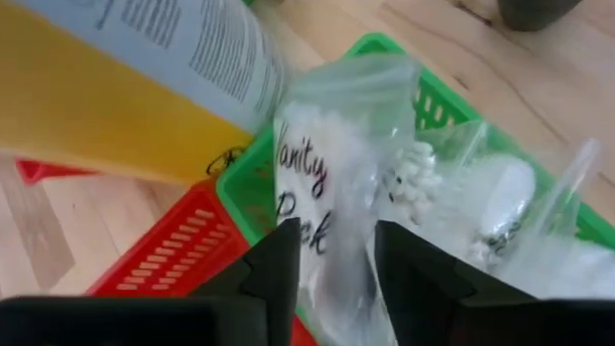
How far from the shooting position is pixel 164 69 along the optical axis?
106 millimetres

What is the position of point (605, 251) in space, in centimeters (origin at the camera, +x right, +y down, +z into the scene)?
(9.7, 2.6, 10.5)

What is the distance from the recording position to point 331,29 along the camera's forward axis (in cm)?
22.7

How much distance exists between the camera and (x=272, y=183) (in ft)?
0.614

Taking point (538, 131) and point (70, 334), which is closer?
point (70, 334)

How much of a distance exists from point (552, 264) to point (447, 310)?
0.073 meters

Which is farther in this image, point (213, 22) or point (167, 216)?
point (167, 216)

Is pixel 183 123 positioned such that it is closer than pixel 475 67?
Yes

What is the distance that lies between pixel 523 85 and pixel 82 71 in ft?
0.669

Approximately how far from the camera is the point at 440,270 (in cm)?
6.9

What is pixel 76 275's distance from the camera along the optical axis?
0.891 ft

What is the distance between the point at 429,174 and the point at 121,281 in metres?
0.186

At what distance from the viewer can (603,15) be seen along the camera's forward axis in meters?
0.172

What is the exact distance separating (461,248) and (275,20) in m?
0.206

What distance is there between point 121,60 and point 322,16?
17.1cm

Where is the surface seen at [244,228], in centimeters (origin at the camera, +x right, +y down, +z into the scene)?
(-3.0, 2.7, 15.7)

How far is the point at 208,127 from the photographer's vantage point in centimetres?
13.9

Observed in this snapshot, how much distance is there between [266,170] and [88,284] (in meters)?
0.203

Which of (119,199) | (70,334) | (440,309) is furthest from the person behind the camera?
(119,199)

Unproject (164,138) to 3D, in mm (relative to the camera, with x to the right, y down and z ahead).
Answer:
(-57, -14, 128)

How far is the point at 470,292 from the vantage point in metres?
0.060

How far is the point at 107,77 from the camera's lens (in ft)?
0.309

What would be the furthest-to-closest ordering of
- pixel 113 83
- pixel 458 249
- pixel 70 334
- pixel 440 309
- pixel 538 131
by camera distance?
pixel 538 131 > pixel 458 249 > pixel 113 83 > pixel 440 309 > pixel 70 334
